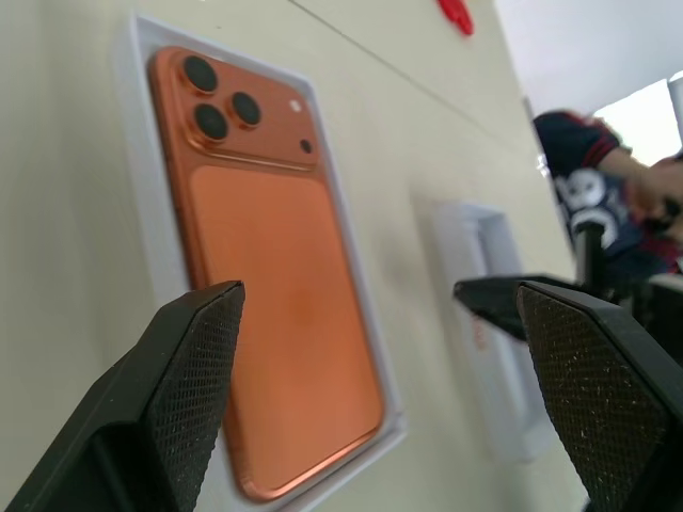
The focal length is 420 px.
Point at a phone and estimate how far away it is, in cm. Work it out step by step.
Pixel: (245, 152)
Opposite edges: (225, 62), (317, 475)
Size in the image = sqrt((317 - 225)^2 + (475 - 62)^2) = 423 px
Real size: about 16.3 cm
Depth = focal length * real size / size in the image = 420 * 16.3 / 423 = 16.2 cm
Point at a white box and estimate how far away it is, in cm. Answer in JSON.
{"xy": [143, 36], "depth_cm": 16.2}
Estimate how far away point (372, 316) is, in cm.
20.6
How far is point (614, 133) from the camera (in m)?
0.917
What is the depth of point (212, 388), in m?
0.080
